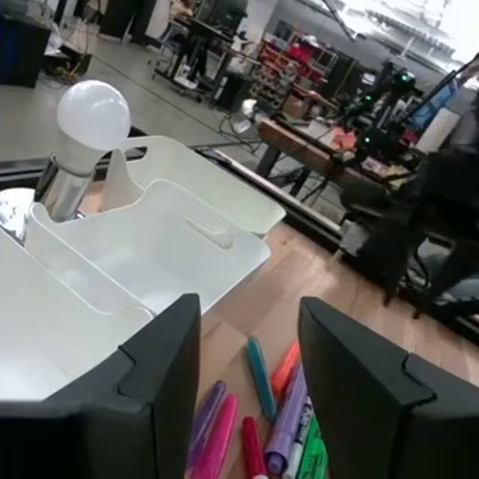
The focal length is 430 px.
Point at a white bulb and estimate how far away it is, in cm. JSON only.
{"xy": [92, 113], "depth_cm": 33.1}
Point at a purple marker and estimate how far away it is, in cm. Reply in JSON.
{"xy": [285, 430], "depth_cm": 31.8}
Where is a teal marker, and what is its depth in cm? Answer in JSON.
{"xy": [256, 353], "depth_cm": 39.4}
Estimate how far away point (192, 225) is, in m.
0.439
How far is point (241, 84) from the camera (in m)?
3.920
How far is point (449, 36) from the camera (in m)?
3.820
